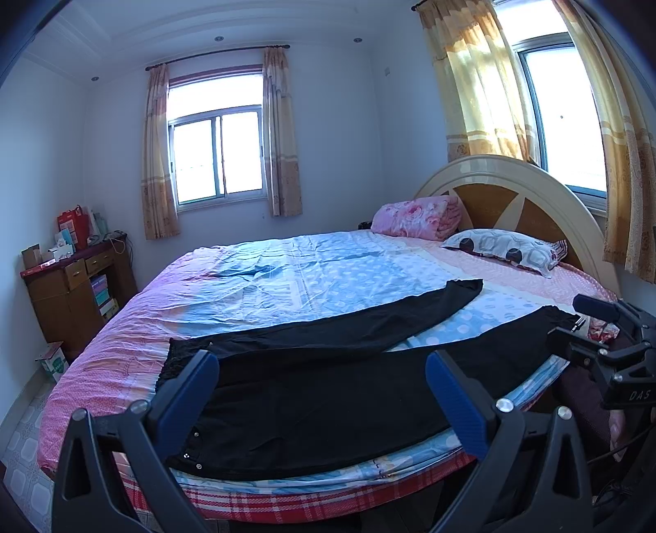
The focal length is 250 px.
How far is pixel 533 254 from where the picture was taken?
0.748 meters

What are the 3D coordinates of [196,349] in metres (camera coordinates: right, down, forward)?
(-0.276, 0.152, 0.495)

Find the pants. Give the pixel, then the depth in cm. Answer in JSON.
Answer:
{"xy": [328, 394], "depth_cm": 37.9}

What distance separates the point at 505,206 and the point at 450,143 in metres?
0.650

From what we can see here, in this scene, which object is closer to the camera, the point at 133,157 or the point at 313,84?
the point at 133,157

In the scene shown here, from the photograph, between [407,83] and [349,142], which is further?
[349,142]

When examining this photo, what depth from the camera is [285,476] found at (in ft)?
0.817

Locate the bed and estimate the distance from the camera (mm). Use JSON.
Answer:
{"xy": [287, 279], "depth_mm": 908}

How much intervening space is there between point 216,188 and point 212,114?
83.3cm

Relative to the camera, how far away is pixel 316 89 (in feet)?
6.945

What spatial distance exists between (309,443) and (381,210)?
1.642m

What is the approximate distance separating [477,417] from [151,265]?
9.239 ft

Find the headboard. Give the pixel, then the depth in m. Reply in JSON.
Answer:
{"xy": [512, 193], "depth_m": 1.049}

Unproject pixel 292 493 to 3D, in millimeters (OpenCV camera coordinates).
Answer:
(-36, 269, 231)

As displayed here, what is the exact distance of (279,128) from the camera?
2078 millimetres

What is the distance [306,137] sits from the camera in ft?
7.443

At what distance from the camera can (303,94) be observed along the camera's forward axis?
2.108 metres

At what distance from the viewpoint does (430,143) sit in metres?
1.697

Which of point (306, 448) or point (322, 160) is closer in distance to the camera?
point (306, 448)

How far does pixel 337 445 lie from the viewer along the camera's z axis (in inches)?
11.51
